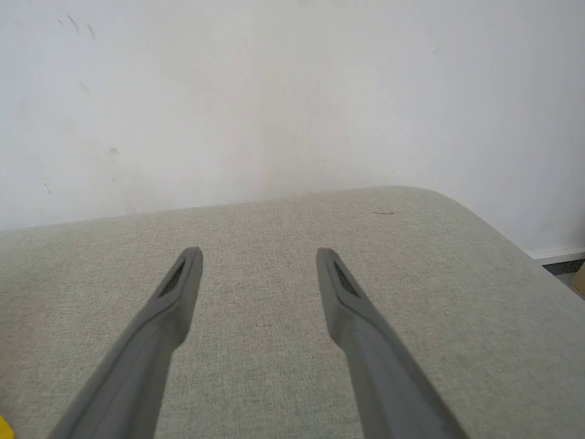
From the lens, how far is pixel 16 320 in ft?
0.627

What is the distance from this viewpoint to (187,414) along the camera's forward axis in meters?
0.148

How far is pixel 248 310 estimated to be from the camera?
20.6 cm

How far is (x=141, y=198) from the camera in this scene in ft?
1.466

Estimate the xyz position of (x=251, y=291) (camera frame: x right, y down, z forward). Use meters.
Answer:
(-0.031, 0.053, 0.220)

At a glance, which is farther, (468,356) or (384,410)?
(468,356)

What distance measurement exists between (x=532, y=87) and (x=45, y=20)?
651 millimetres

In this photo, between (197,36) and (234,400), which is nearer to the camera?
(234,400)

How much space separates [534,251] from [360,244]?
1.916 feet

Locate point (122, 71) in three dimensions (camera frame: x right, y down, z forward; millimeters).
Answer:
(-211, -185, 348)

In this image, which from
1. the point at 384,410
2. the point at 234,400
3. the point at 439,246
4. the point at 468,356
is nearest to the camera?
the point at 384,410

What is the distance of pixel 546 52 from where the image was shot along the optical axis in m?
0.432

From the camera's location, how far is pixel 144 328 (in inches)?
2.70

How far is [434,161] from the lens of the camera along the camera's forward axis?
0.498 m

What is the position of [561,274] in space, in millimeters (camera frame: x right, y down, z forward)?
(577, 117, 686)

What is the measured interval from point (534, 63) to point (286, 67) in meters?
0.351

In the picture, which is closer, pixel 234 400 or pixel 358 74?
pixel 234 400

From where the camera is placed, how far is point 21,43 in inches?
12.23

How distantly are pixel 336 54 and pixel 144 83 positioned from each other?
246 mm

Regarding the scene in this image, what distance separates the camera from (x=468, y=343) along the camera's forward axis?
19.4 cm

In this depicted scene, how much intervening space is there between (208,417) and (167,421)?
21mm

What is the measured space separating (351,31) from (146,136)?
11.82 inches

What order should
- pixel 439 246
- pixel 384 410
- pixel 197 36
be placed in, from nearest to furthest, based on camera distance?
pixel 384 410
pixel 439 246
pixel 197 36
